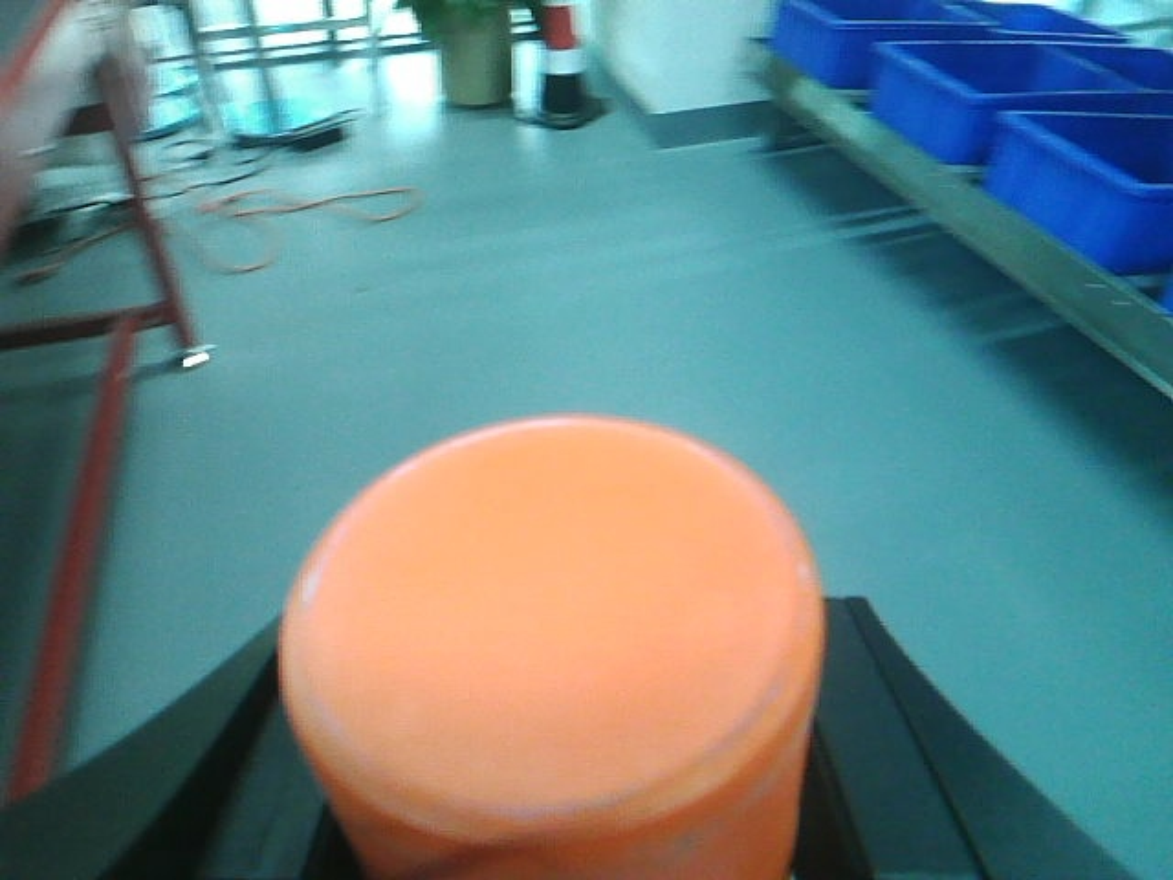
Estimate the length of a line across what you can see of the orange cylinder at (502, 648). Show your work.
Real size: about 5.3 cm
Edges: (281, 648), (823, 648)
Size in the image = 823 - 281 = 542 px
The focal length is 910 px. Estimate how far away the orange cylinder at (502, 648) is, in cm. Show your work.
Distance = focal length * real size / size in the image = 910 * 5.3 / 542 = 8.9 cm
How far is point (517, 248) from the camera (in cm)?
227.7
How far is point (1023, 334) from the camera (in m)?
2.01
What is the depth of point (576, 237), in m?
2.32
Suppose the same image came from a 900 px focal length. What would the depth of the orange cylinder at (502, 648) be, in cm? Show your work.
Distance = focal length * real size / size in the image = 900 * 5.3 / 542 = 8.8 cm
